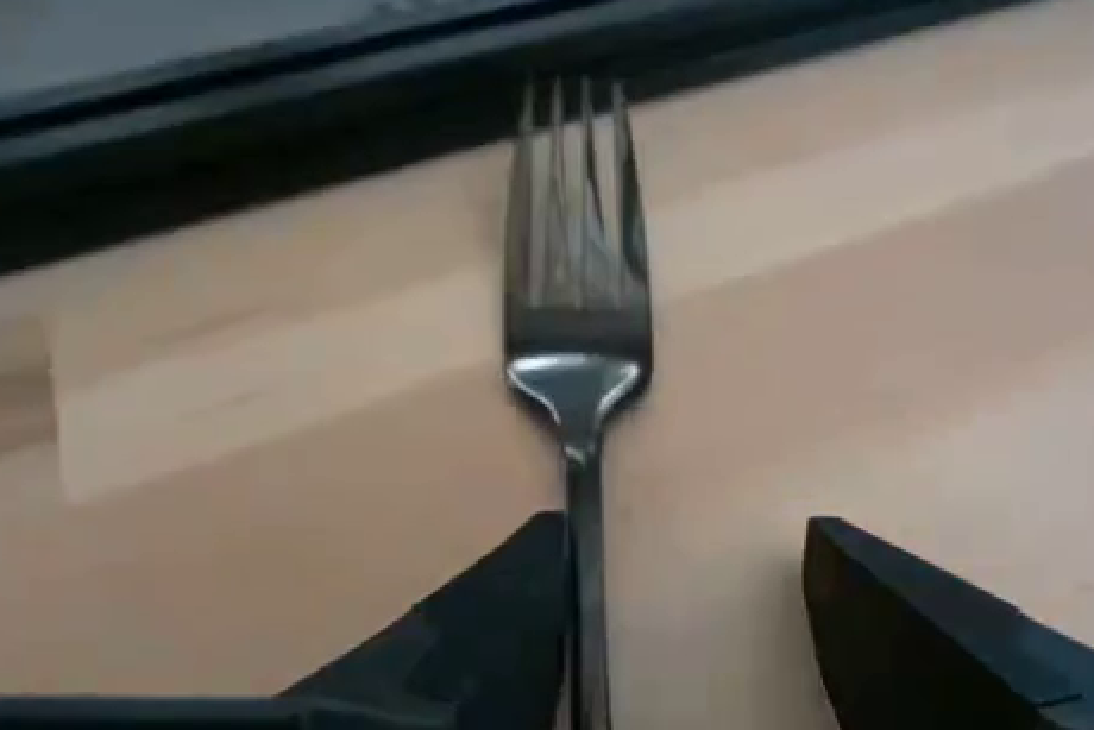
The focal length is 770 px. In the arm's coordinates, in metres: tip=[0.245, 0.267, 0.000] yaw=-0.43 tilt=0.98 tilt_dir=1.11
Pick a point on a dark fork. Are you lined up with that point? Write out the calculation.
Dark fork: pixel (579, 250)
Spot straight below the gripper: (669, 560)
Offset right in the picture ≈ -0.014 m
Offset up in the picture ≈ 0.052 m
Picture right, in the arm's axes = (cos(yaw), sin(yaw)) = (cos(-0.43), sin(-0.43)) = (0.909, -0.417)
Picture up, in the arm's axes = (-sin(yaw), cos(yaw)) = (0.417, 0.909)
Move = offset right × picture right + offset up × picture up = -0.014 × (0.909, -0.417) + 0.052 × (0.417, 0.909) = (0.009, 0.053) m
Goal = tip + move = (0.245, 0.267) + (0.009, 0.053) = (0.254, 0.320) m
Distance to move = √(0.009² + 0.053²) = 0.054 m
Lined up (within 0.02 m)? 0.054 ≥ 0.02, so no
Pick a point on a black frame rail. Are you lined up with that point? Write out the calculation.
Black frame rail: pixel (189, 131)
Spot straight below the gripper: (669, 560)
Offset right in the picture ≈ -0.084 m
Offset up in the picture ≈ 0.073 m
Picture right, in the arm's axes = (cos(yaw), sin(yaw)) = (cos(-0.43), sin(-0.43)) = (0.909, -0.417)
Picture up, in the arm's axes = (-sin(yaw), cos(yaw)) = (0.417, 0.909)
Move = offset right × picture right + offset up × picture up = -0.084 × (0.909, -0.417) + 0.073 × (0.417, 0.909) = (-0.046, 0.101) m
Goal = tip + move = (0.245, 0.267) + (-0.046, 0.101) = (0.199, 0.368) m
Distance to move = √((-0.046)² + 0.101²) = 0.111 m
Lined up (within 0.02 m)? 0.111 ≥ 0.02, so no
